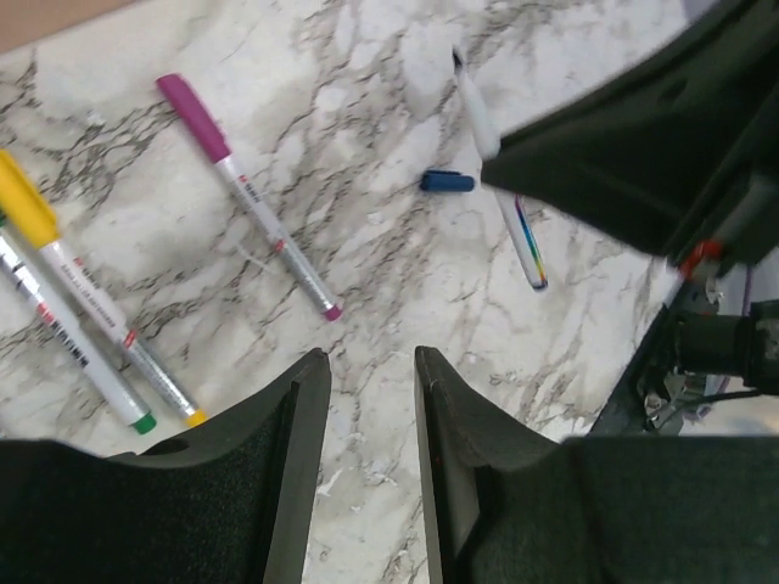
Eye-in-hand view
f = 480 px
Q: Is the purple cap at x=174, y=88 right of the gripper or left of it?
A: The answer is left.
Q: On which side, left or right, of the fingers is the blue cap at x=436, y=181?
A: Right, I think.
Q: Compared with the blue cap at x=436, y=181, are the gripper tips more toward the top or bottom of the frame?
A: The gripper tips are closer to the bottom edge than the blue cap at x=436, y=181.
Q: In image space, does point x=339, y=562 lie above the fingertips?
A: No.
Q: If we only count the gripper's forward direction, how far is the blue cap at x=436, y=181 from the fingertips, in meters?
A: Still 0.169 m.
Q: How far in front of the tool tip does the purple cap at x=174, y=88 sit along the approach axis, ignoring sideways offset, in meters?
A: Approx. 0.127 m.
